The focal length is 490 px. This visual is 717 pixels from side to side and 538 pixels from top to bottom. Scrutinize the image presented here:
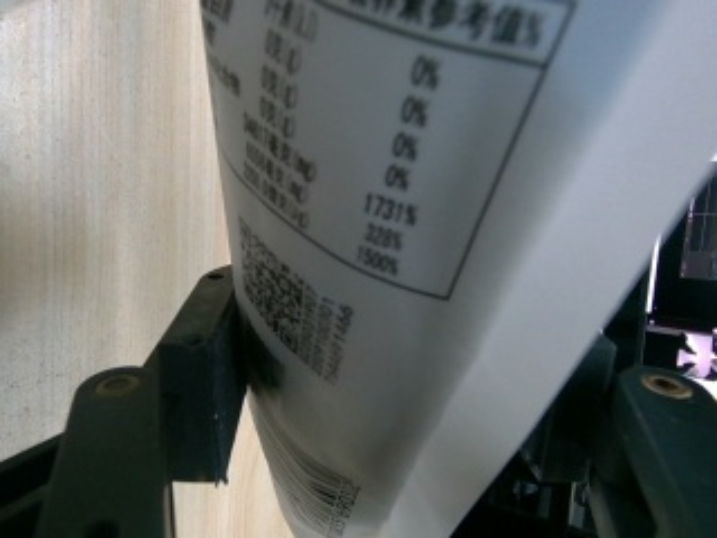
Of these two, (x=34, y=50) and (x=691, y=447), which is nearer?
(x=691, y=447)

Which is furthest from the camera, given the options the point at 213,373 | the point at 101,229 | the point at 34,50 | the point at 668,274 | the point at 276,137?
the point at 668,274

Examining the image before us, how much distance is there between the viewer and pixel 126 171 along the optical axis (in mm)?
163

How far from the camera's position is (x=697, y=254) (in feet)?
4.75

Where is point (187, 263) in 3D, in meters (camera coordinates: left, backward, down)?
(0.069, -0.192, -0.002)

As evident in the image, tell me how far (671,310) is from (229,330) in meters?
1.75

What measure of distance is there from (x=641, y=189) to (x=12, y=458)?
79 millimetres

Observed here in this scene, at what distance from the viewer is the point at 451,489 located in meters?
0.07

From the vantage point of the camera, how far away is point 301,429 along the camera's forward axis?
0.08m

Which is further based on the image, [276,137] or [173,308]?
[173,308]

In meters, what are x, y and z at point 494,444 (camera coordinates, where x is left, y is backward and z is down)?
(-0.018, -0.065, 0.023)

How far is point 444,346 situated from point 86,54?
0.15 metres

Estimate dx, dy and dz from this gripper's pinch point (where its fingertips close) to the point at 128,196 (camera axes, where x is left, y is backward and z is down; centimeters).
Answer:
(8.0, -5.2, -3.2)

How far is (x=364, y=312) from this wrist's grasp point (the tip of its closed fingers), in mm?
56

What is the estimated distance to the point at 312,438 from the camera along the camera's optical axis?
0.254 ft

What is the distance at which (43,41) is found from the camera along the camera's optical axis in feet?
0.44

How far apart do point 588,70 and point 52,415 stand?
17.0 cm

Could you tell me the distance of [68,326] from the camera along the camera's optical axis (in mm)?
149

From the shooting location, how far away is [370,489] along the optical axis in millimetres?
78

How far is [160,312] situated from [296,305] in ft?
0.45

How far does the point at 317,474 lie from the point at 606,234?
2.39 inches

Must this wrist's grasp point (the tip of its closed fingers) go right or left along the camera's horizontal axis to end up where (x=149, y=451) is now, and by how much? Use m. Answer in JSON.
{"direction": "left", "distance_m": 0.024}

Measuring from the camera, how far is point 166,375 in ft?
0.23

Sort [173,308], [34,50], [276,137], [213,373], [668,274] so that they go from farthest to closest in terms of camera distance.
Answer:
1. [668,274]
2. [173,308]
3. [34,50]
4. [213,373]
5. [276,137]

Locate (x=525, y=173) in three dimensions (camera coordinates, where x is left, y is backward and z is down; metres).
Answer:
(-0.014, -0.043, -0.008)

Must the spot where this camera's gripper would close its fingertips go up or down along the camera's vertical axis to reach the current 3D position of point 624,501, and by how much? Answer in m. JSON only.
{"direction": "down", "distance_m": 0.026}
